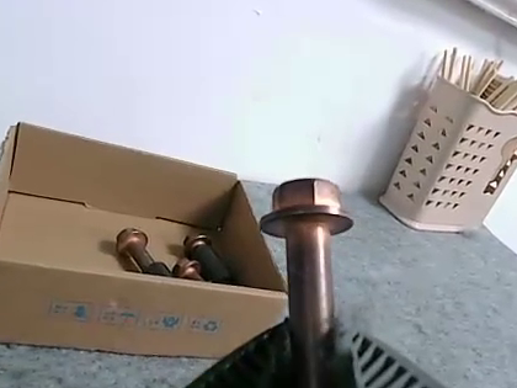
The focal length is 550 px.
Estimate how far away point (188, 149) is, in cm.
50.7
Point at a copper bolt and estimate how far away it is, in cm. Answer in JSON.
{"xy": [307, 216], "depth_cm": 11.9}
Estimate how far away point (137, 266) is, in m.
0.36
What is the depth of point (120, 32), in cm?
42.0
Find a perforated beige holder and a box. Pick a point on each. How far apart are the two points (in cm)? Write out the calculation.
Perforated beige holder: at (465, 149), depth: about 60.5 cm
Box: at (52, 281), depth: about 26.0 cm
Offset in the image plane: about 30.5 cm
Depth offset = 60.5 - 26.0 = 34.5 cm
Distance = sqrt(offset in the image plane^2 + depth offset^2) = sqrt(30.5^2 + 34.5^2) = 46.0 cm
